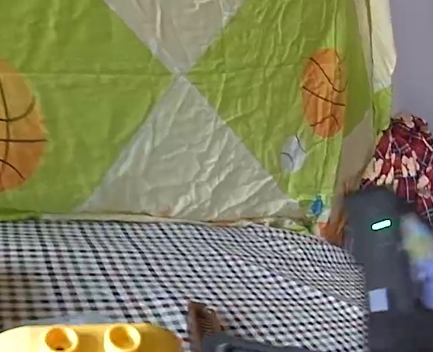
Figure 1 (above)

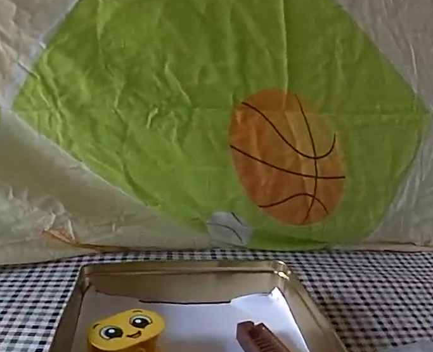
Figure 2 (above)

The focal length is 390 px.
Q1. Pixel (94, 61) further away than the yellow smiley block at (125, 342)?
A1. yep

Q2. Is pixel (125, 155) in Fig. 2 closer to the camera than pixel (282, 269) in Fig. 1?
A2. yep

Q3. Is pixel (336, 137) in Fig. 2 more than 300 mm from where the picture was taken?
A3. yep

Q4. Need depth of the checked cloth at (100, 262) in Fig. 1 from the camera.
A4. 390 mm

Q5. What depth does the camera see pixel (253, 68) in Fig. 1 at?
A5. 569 mm

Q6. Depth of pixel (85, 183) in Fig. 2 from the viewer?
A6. 429 mm

